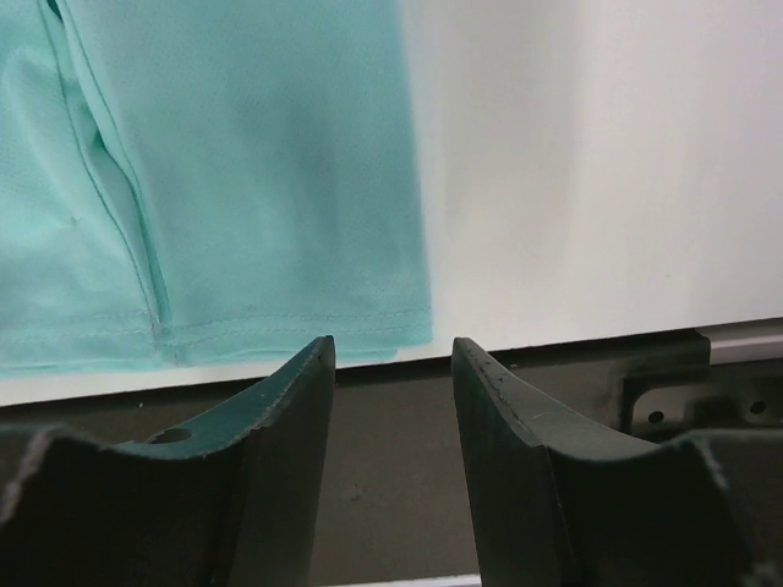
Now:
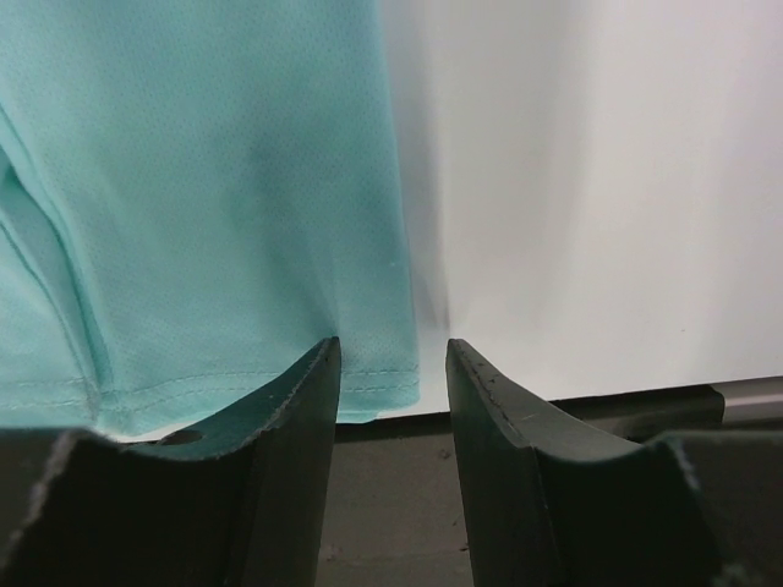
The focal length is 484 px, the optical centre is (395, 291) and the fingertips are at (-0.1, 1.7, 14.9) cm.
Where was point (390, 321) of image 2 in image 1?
[406, 266]
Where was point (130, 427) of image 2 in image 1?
[184, 360]
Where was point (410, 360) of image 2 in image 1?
[423, 301]
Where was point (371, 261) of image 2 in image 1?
[390, 210]
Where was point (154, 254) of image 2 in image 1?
[208, 208]
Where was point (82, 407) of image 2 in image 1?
[148, 335]
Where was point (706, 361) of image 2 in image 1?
[699, 305]
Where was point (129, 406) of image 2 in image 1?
[183, 341]
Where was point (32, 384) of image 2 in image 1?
[106, 316]
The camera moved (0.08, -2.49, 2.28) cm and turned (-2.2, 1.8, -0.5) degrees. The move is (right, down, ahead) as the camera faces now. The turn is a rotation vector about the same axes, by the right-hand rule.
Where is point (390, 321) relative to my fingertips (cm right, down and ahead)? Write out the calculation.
In image 1: (406, 266)
Lens distortion: small
Corrected for the turn = (406, 266) rotated by (2.2, -1.8, 0.5) degrees = (391, 247)
Disparity in y = 247 - 321 = -74 px
Pixels from centre = 247 - 291 = -44 px
Depth = (focal length · move down - pixels from centre · move ahead) / disparity = (484 · (-2.49) - (-44) · 2.28) / (-74) = (-1205.16 - (-100.32)) / (-74) = -1104.84 / (-74) = 14.9 cm
Right of the camera = (x - centre x) · depth / focal length = (390 - 395) · 14.9 / 484 = -0.2 cm
Down from the camera = (y - centre y) · depth / focal length = (321 - 291) · 14.9 / 484 = 0.9 cm
From the fingertips = (right, down, depth) - fingertips = (-0.2, 0.9, 14.9) - (-0.1, 1.7, 14.9) = (-0.1, -0.8, 0.0) cm
Between the fingers? maybe
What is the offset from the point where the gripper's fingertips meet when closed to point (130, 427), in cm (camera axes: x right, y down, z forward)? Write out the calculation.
In image 1: (184, 360)
Lens distortion: small
Corrected for the turn = (184, 360) rotated by (2.2, -1.8, 0.5) degrees = (166, 340)
Disparity in y = 340 - 427 = -87 px
Pixels from centre = 340 - 291 = 49 px
Depth = (focal length · move down - pixels from centre · move ahead) / disparity = (484 · (-2.49) - 49 · 2.28) / (-87) = (-1205.16 - 111.72) / (-87) = -1316.88 / (-87) = 15.1 cm
Right of the camera = (x - centre x) · depth / focal length = (130 - 395) · 15.1 / 484 = -8.3 cm
Down from the camera = (y - centre y) · depth / focal length = (427 - 291) · 15.1 / 484 = 4.2 cm
From the fingertips = (right, down, depth) - fingertips = (-8.3, 4.2, 15.1) - (-0.1, 1.7, 14.9) = (-8.2, 2.5, 0.2) cm
Between the fingers? no
